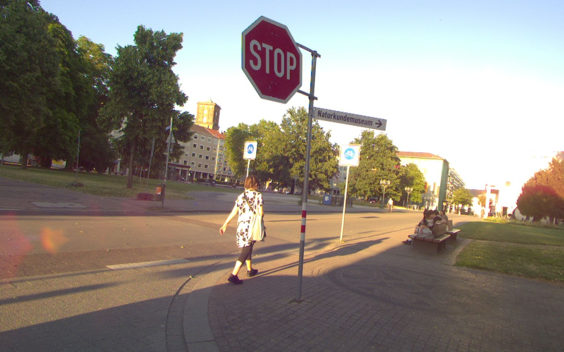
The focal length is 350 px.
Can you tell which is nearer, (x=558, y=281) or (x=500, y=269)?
(x=558, y=281)

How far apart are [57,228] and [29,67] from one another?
74.9 ft

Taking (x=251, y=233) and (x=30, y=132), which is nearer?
(x=251, y=233)

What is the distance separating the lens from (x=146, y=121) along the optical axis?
21.8 m

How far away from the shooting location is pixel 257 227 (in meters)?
5.44

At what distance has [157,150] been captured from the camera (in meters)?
20.1

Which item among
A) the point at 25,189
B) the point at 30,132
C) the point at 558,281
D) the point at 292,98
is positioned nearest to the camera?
the point at 292,98

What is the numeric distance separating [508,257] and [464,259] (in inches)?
72.4

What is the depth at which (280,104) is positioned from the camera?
13.7ft

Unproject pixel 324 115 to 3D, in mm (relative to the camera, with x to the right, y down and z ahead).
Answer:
(561, -771, 4693)

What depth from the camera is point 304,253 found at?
874 cm

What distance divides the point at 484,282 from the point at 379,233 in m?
8.10

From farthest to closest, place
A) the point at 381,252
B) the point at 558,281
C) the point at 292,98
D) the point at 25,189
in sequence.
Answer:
the point at 25,189
the point at 381,252
the point at 558,281
the point at 292,98

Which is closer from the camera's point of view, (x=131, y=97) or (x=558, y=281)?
(x=558, y=281)

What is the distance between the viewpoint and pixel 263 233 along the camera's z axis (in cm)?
550

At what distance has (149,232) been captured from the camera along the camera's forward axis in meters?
8.93

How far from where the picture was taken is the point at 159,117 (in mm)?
19854

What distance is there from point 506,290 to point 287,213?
16026 mm

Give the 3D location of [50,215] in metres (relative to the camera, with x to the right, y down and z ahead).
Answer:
(-6.41, 1.06, 9.96)

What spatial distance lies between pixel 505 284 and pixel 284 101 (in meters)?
5.98

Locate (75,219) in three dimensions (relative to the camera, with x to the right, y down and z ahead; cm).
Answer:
(-549, 113, 956)

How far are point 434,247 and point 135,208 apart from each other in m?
11.5

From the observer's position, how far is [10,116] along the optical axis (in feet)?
96.6
